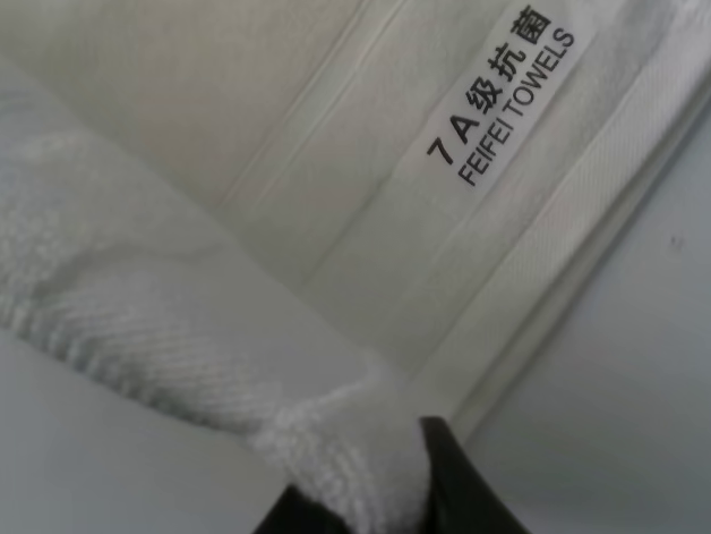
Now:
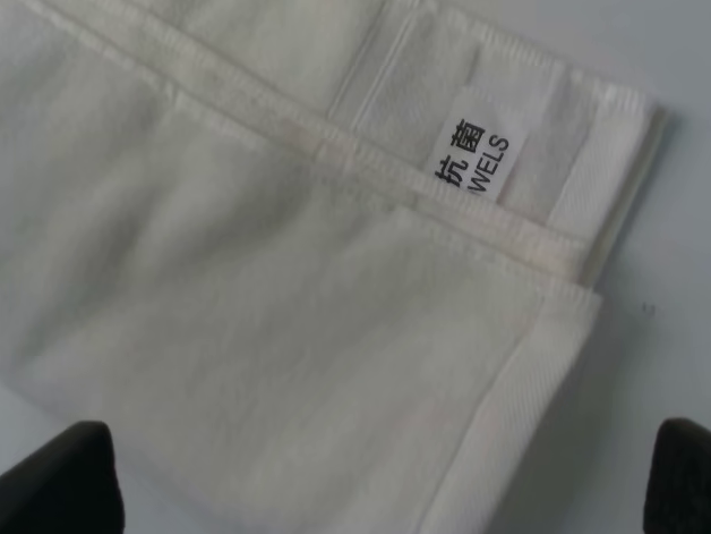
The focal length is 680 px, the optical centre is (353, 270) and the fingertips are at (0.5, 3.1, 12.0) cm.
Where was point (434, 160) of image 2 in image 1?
[489, 45]
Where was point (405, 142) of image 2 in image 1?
[463, 17]
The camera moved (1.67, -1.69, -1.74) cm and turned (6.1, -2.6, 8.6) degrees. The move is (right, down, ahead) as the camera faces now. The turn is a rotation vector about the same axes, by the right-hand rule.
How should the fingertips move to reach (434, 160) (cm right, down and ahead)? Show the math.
In image 1: (489, 45)
Lens distortion: small
With the camera's turn undone = (489, 45) rotated by (-6.1, 2.6, -8.6) degrees = (487, 102)
Parallax in y = 102 - 160 = -58 px
Pixels from centre = 102 - 270 = -168 px
Depth = (focal length · move down - pixels from centre · move ahead) / parallax = (680 · (-1.69) - (-168) · (-1.74)) / (-58) = (-1149.2 - 292.32) / (-58) = -1441.52 / (-58) = 24.9 cm
Right of the camera = (x - centre x) · depth / focal length = (434 - 353) · 24.9 / 680 = 3.0 cm
Down from the camera = (y - centre y) · depth / focal length = (160 - 270) · 24.9 / 680 = -4.0 cm
Offset = (right, down, depth) - fingertips = (3.0, -4.0, 24.9) - (0.5, 3.1, 12.0) = (2.5, -7.1, 12.9) cm
Between the fingers? no
